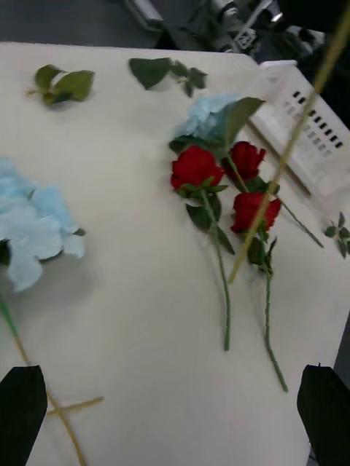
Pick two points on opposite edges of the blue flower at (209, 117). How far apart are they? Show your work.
True size ≈ 7.1 cm
Edges: (189, 108), (223, 123)
Size in pixels = √((223 - 189)² + (123 - 108)²) = 37 px
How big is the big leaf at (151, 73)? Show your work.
True size ≈ 6.8 cm
Edges: (133, 74), (167, 73)
Size in pixels = √((167 - 133)² + (74 - 73)²) = 34 px
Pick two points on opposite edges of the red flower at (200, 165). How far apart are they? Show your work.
True size ≈ 6.7 cm
Edges: (173, 168), (216, 164)
Size in pixels = √((216 - 173)² + (168 - 164)²) = 43 px
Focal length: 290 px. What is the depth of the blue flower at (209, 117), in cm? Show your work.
Depth = focal length · true size / size in pixels = 290 · 7.1 / 37 = 55.6 cm
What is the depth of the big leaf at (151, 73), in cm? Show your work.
Depth = focal length · true size / size in pixels = 290 · 6.8 / 34 = 58.0 cm
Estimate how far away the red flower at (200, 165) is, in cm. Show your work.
Depth = focal length · true size / size in pixels = 290 · 6.7 / 43 = 45.2 cm
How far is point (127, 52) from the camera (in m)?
0.593
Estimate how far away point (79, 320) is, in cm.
29.9
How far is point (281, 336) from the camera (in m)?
0.447
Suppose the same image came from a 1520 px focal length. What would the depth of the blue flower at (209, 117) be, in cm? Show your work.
Depth = focal length · true size / size in pixels = 1520 · 7.1 / 37 = 291.7 cm
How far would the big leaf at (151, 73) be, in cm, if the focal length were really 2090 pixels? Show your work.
Depth = focal length · true size / size in pixels = 2090 · 6.8 / 34 = 418.0 cm
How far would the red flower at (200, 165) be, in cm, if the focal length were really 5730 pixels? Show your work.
Depth = focal length · true size / size in pixels = 5730 · 6.7 / 43 = 892.8 cm
